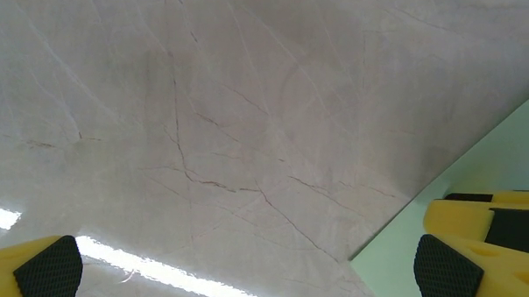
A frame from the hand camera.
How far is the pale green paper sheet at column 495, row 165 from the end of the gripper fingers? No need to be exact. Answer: 18 cm
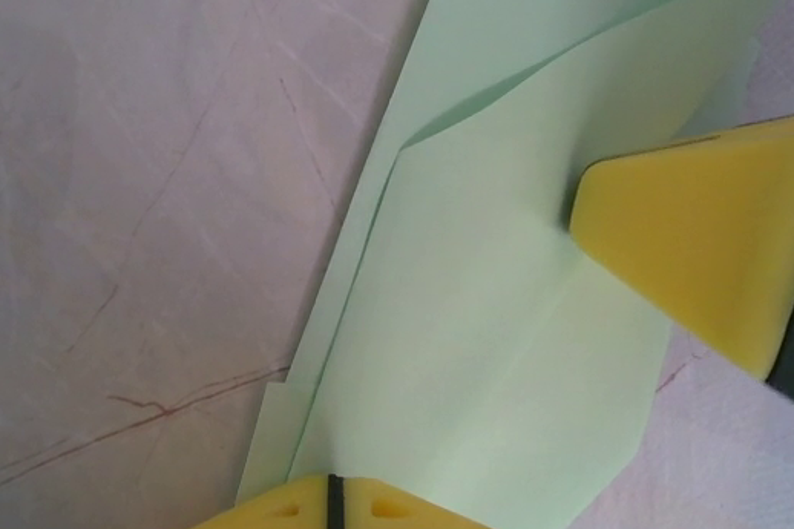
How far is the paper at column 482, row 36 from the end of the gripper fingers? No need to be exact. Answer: 8 cm
